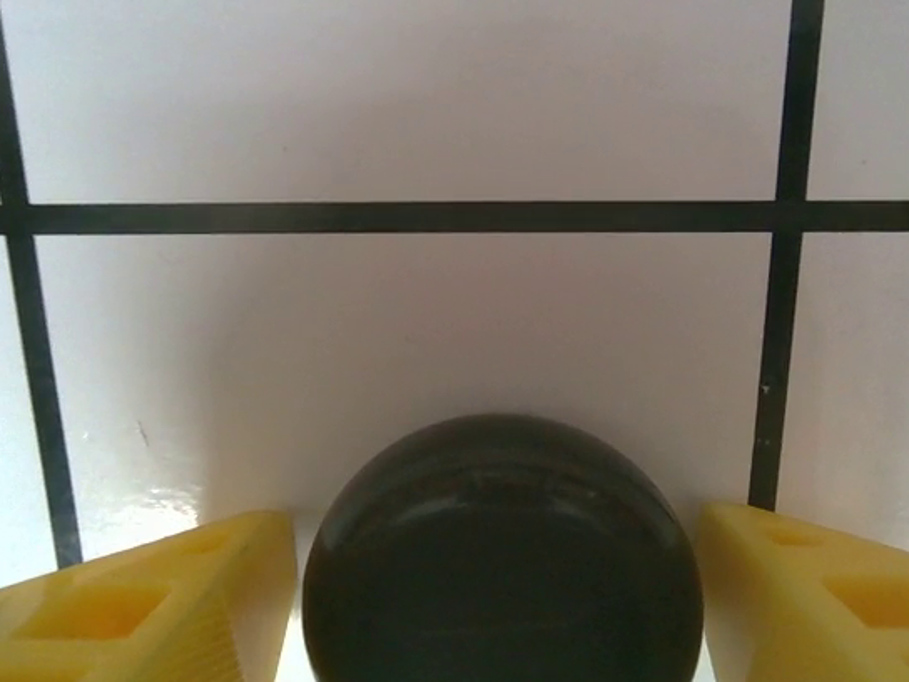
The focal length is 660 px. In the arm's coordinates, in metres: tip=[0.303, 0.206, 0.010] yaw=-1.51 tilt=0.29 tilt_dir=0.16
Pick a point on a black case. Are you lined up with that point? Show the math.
Black case: pixel (503, 592)
Spot straight below the gripper: (492, 541)
Error right in the image ≈ 0.002 m
Error up in the image ≈ 0.003 m
Image right, in the arm's axes = (cos(yaw), sin(yaw)) = (cos(-1.51), sin(-1.51)) = (0.061, -0.998)
Image up, in the arm's axes = (-sin(yaw), cos(yaw)) = (0.998, 0.061)
Move = error right * image right + error up * image up = 0.002 * (0.061, -0.998) + 0.003 * (0.998, 0.061) = (0.003, -0.002) m
Target = tip + move = (0.303, 0.206) + (0.003, -0.002) = (0.306, 0.204) m
Length of the move = sqrt(0.003^2 + (-0.002)^2) = 0.004 m
Lined up (within 0.02 m)? 0.004 < 0.02, so yes
